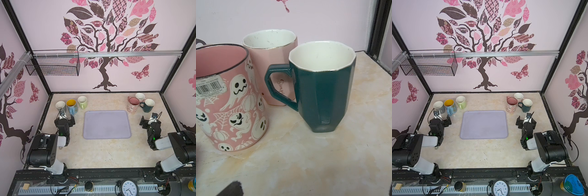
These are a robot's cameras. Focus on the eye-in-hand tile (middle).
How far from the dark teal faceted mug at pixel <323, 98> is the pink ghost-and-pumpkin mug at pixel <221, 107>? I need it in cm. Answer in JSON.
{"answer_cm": 12.1}
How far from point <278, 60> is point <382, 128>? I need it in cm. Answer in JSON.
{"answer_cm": 19.4}
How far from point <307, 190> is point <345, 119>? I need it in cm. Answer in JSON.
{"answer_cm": 12.8}
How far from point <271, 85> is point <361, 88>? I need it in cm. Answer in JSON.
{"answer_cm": 20.0}
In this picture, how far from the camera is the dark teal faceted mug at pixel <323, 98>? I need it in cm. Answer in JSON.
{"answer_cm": 19.4}
